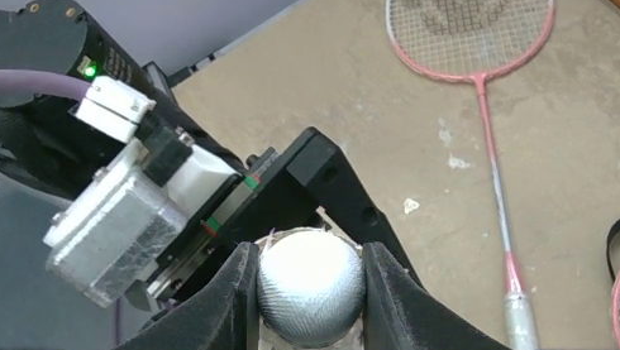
Between the white shuttlecock located at (309, 293) and the surface at (615, 196), the one closer to the camera is the white shuttlecock located at (309, 293).
The distance separating the white shuttlecock located at (309, 293) and the surface at (615, 196) is roughly 51.8 centimeters.
The camera's distance to the surface at (199, 97) comes out to 75.3 centimeters.
